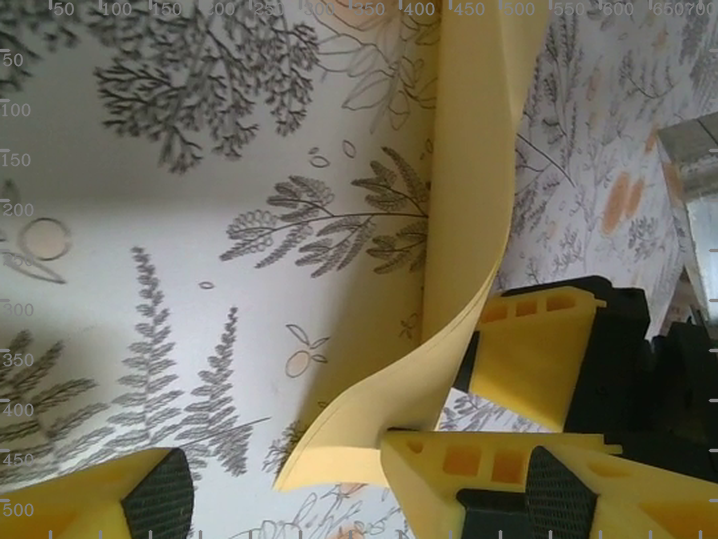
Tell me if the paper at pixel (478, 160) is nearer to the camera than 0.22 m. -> yes
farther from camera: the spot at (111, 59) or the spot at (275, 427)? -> The spot at (275, 427) sits farther back.
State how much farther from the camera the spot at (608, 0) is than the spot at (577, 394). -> Approximately 0.037 m.
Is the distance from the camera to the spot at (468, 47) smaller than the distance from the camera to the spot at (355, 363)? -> yes
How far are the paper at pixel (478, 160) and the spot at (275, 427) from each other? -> Roughly 0.091 m.
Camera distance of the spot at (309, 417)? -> It's roughly 0.152 m from the lens.
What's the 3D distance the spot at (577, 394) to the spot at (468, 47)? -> Estimated: 0.123 m.
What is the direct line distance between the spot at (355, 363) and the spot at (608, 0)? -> Roughly 0.187 m.
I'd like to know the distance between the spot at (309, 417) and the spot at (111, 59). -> I'd say 0.107 m.
